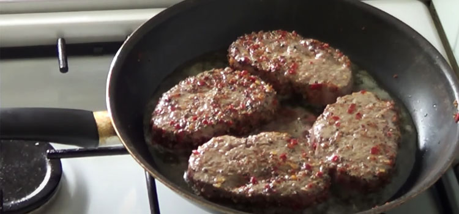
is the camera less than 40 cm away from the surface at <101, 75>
Nope
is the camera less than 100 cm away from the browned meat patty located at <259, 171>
Yep
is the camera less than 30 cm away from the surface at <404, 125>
Nope
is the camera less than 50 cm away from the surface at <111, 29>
Nope
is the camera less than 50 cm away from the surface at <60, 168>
Nope
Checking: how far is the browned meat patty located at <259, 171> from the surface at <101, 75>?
Roughly 20.6 cm.
